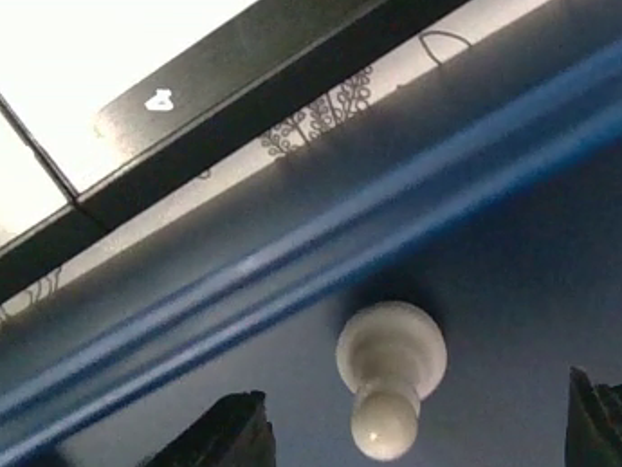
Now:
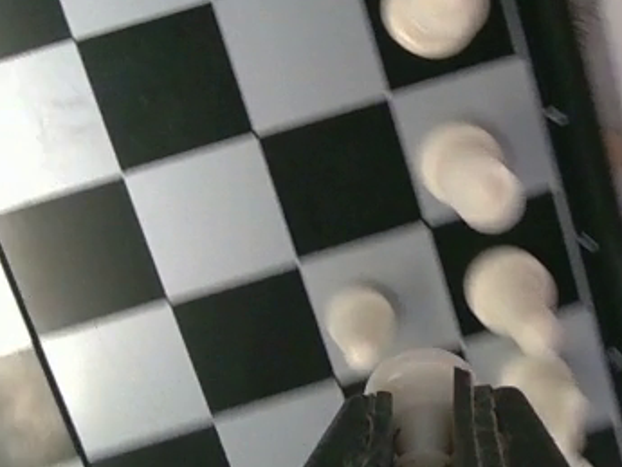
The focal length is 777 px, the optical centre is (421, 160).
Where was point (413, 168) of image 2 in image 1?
out of view
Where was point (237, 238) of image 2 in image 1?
out of view
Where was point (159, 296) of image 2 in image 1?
out of view
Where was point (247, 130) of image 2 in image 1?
out of view
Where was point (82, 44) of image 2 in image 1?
out of view
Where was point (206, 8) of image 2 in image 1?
out of view
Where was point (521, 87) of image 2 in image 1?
out of view
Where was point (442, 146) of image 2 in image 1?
out of view
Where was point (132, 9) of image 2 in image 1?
out of view
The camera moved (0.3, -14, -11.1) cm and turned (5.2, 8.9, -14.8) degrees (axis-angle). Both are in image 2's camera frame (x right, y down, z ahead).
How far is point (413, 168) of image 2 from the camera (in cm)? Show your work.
Match in image 1: out of view, so can't triangulate
Depth ≈ 18.2 cm
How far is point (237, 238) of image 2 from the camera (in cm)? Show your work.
Match in image 1: out of view, so can't triangulate
Depth ≈ 18.1 cm
